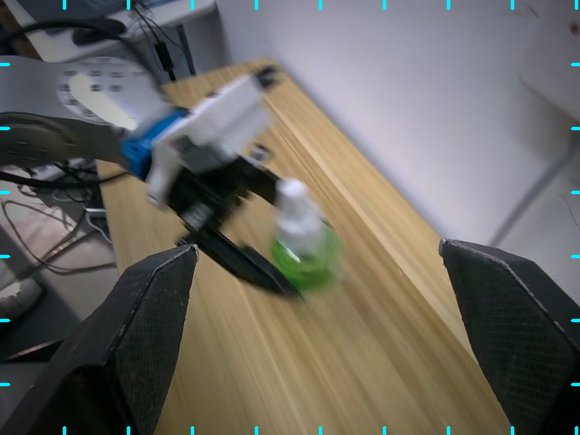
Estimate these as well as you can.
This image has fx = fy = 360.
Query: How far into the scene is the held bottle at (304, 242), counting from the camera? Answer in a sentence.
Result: The held bottle at (304, 242) is at a depth of 24.2 centimetres.
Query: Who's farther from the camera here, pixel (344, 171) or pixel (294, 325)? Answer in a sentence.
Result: Comparing how far pixel (344, 171) and pixel (294, 325) are from the camera, the farther is pixel (344, 171).
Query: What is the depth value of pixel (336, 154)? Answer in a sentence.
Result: The photo places pixel (336, 154) at a depth of 43.0 centimetres.
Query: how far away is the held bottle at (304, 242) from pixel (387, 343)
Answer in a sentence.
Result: Between pixel (387, 343) and the held bottle at (304, 242), the distance is 11.5 centimetres.
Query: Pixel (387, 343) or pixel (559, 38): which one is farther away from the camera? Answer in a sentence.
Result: Seen from the camera, of pixel (387, 343) and pixel (559, 38) the further one is pixel (387, 343).
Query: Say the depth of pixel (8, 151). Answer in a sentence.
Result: The depth at pixel (8, 151) is 22.9 centimetres.
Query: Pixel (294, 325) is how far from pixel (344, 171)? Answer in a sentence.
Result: The distance from pixel (344, 171) to pixel (294, 325) is 19.4 centimetres.
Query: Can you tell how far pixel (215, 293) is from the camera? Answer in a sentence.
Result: In this image, the depth of pixel (215, 293) is roughly 31.4 centimetres.
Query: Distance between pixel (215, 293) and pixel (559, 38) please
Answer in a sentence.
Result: distance from pixel (215, 293) to pixel (559, 38) is roughly 29.1 centimetres
